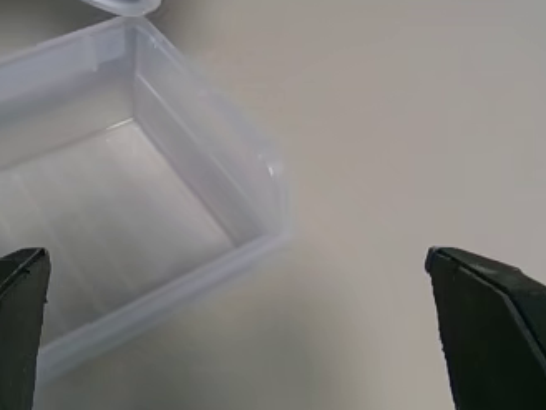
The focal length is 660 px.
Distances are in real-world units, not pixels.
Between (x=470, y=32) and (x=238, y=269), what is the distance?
20.9 cm

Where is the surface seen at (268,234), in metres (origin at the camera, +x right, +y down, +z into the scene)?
(-0.002, 0.011, 0.245)

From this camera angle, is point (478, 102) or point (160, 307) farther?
point (478, 102)

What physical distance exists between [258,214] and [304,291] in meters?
0.034

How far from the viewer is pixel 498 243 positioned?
0.270 meters

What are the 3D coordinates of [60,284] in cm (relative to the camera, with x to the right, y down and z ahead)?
(-7.6, 2.9, 22.7)

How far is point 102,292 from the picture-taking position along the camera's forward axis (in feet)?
0.745

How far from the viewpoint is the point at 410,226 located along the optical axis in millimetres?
269

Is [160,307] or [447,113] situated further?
[447,113]

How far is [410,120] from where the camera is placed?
0.312 m

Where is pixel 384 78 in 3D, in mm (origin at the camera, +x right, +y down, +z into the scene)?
(53, -61, 331)

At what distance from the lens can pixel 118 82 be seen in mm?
272

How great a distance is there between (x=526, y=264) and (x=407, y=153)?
6.8 cm

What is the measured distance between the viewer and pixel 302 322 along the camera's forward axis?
0.764 feet

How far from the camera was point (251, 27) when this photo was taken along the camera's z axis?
34.9 centimetres

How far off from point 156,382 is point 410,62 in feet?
0.701

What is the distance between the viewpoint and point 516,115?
32.4 centimetres

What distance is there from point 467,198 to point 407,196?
0.025 metres

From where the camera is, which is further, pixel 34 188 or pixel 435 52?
pixel 435 52

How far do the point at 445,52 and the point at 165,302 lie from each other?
0.212 metres

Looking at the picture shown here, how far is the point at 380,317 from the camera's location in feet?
0.782
